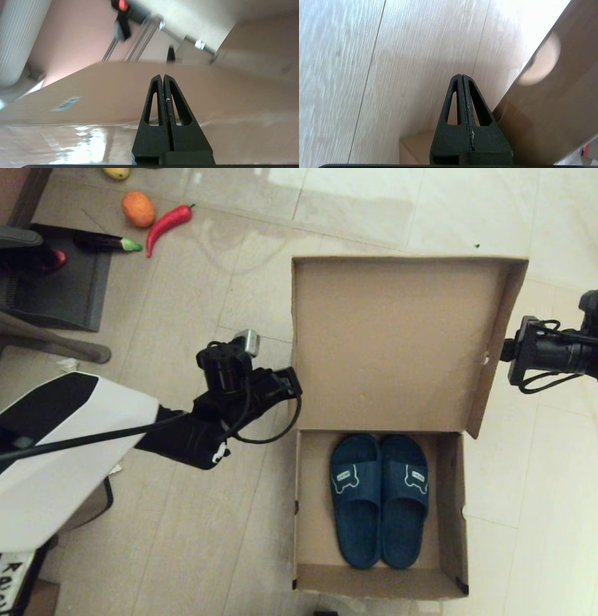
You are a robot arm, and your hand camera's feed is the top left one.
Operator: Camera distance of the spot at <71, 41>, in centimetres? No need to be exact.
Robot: 112 centimetres.
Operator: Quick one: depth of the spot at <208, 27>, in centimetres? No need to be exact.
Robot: 62 centimetres.
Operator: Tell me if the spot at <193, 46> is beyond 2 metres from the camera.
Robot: No.
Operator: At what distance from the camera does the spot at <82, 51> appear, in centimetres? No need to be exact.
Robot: 117 centimetres.
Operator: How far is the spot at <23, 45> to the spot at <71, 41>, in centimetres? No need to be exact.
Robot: 35 centimetres.
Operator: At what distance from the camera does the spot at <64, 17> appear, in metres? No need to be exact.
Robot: 1.05 metres.
